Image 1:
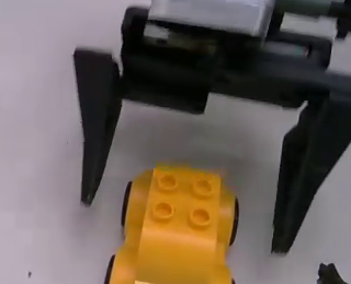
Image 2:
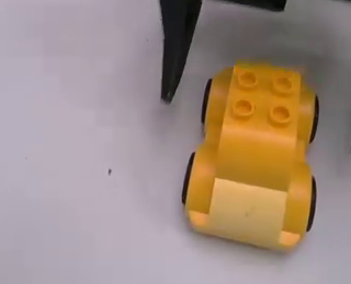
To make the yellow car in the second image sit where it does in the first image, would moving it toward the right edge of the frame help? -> no
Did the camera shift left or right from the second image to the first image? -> right
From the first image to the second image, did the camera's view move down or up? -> down
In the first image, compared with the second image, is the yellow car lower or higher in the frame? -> lower
